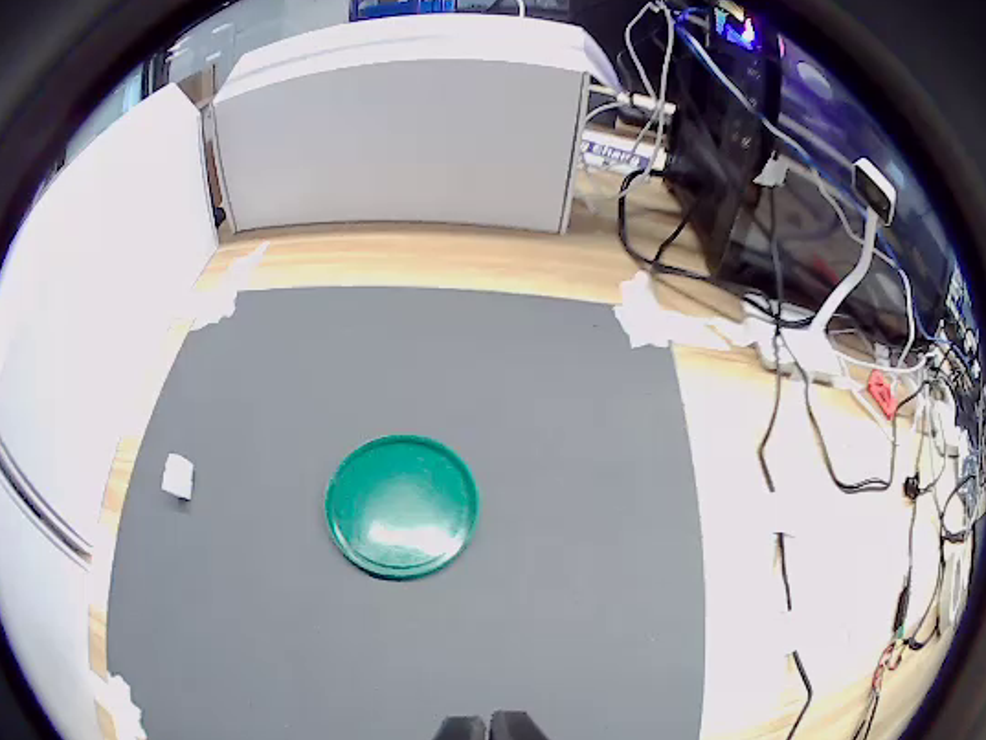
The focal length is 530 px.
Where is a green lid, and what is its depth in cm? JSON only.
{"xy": [399, 496], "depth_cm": 29.2}
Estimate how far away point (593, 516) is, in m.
0.29
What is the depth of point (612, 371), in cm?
34.8
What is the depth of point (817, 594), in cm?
25.9
